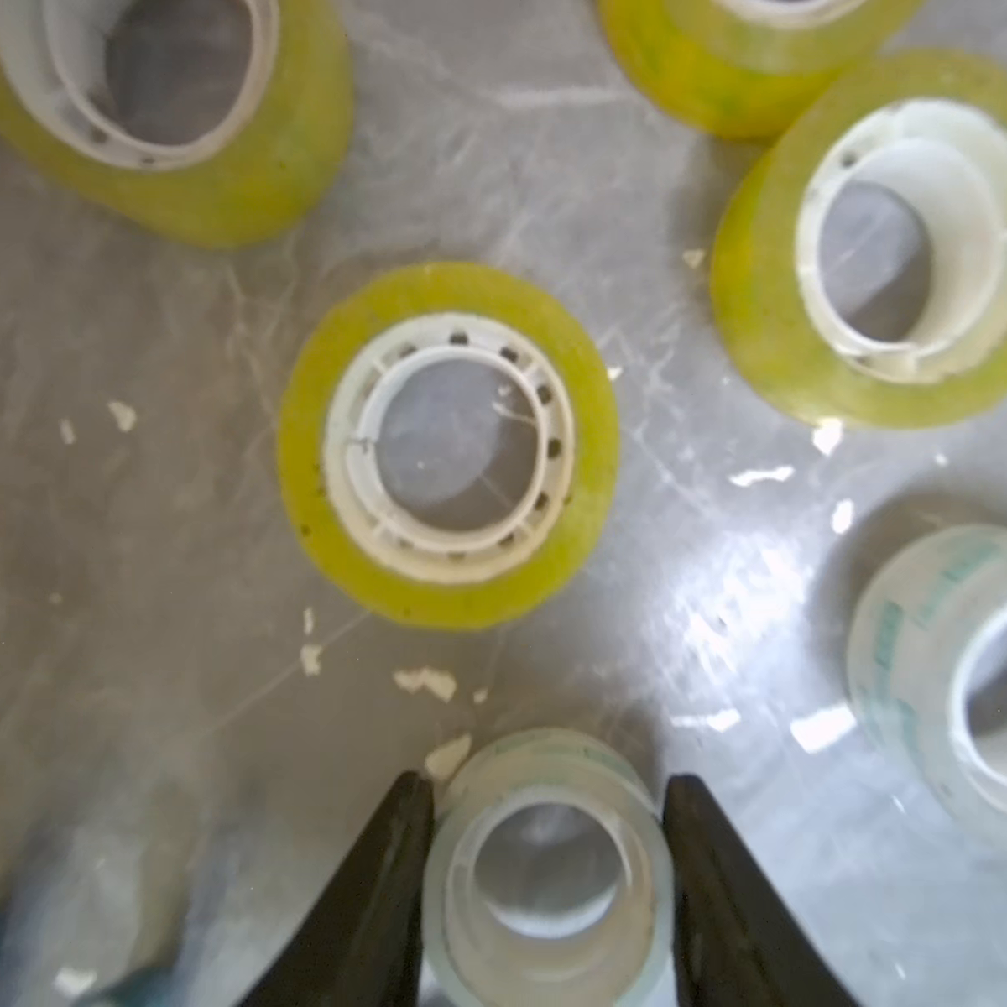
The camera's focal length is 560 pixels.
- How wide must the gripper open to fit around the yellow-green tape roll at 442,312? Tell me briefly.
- The physical width of the yellow-green tape roll at 442,312 comes out to 48 millimeters.
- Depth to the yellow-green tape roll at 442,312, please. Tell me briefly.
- The distance from the camera to the yellow-green tape roll at 442,312 is 79 millimeters.
